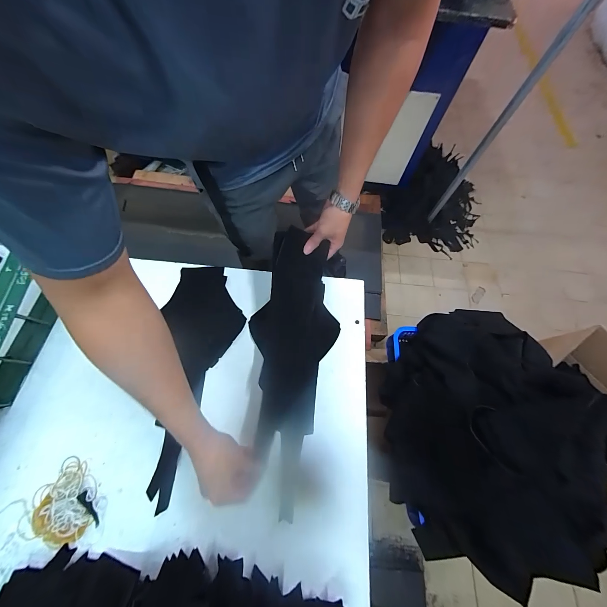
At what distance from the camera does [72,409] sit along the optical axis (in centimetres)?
52.0

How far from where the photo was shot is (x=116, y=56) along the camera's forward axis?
162 mm

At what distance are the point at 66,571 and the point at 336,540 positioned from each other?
449mm

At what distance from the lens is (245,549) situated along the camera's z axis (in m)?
0.456

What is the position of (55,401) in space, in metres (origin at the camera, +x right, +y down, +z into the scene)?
(-0.498, 0.196, 0.520)

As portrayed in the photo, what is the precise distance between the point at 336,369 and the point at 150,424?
39.8 cm

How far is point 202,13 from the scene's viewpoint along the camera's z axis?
16.4 cm

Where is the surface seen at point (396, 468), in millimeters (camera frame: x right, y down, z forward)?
(275, 487, 766)

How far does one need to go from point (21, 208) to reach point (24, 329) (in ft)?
1.908

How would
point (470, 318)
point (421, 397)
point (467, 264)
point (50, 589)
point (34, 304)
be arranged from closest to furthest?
point (50, 589), point (34, 304), point (421, 397), point (470, 318), point (467, 264)

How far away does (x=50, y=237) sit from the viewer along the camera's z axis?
0.215 metres

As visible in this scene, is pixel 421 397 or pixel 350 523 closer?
pixel 350 523

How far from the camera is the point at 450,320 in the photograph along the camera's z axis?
0.897 metres

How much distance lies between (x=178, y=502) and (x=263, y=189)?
2.093 feet

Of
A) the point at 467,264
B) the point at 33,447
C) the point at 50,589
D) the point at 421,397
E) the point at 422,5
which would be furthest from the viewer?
the point at 467,264

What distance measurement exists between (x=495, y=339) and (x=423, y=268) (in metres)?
0.901

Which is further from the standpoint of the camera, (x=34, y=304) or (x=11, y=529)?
(x=34, y=304)

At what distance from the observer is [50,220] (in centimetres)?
20.7

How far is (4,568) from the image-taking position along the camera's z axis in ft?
1.410

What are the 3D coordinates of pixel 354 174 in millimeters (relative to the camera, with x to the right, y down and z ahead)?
(89, -225, 453)

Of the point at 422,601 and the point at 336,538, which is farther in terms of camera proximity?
the point at 422,601

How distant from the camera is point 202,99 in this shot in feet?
0.743

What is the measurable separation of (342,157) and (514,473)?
74.2cm
